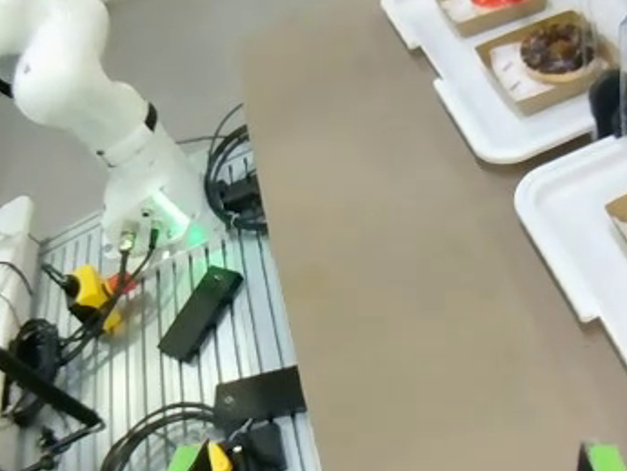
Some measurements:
Question: Report the depth value at pixel [64, 399]. Reply in plain English.
Answer: The estimated depth of pixel [64, 399] from the camera is 72.6 centimetres.

Question: Report the depth value at pixel [411, 255]. Reply in plain English.
Answer: The estimated depth of pixel [411, 255] from the camera is 65.7 centimetres.

Question: Report the depth value at pixel [120, 39]. Reply in plain English.
Answer: The estimated depth of pixel [120, 39] from the camera is 359.0 centimetres.

Question: Report the depth value at pixel [131, 288]. Reply in plain English.
Answer: The estimated depth of pixel [131, 288] from the camera is 100.9 centimetres.

Question: Report the depth value at pixel [500, 206]. Reply in plain English.
Answer: The estimated depth of pixel [500, 206] from the camera is 65.0 centimetres.

Question: Report the depth value at pixel [447, 213]. Reply in plain English.
Answer: The estimated depth of pixel [447, 213] from the camera is 67.3 centimetres.

Question: How far from the camera would you say pixel [440, 306] is? Reply in plain English.
Answer: From where the picture was taken, pixel [440, 306] is about 60.3 centimetres away.

Question: what's the real distance pixel [440, 306] to pixel [500, 206]
Reply in plain English.
Answer: The actual distance between pixel [440, 306] and pixel [500, 206] is close to 12.9 centimetres.

